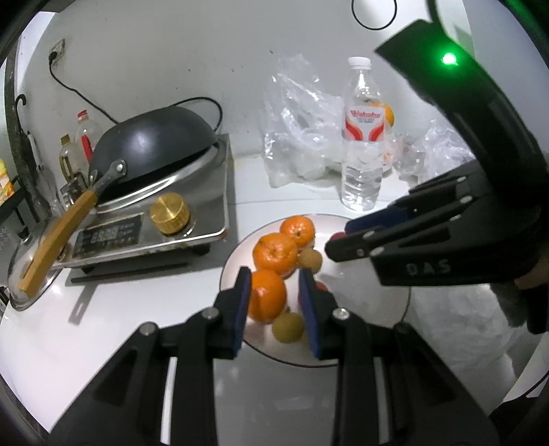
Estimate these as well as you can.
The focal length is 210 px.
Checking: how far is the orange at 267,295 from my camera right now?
15.3 cm
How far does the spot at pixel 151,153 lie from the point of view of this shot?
27.9 cm
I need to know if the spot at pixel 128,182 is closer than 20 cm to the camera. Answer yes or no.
no
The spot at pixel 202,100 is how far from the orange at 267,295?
54.2 cm
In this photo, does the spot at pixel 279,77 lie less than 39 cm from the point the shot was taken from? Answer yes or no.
yes
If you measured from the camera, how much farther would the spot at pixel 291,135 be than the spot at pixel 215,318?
25.3 cm
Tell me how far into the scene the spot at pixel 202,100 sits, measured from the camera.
48.3 cm
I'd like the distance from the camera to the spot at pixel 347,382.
4.5 cm
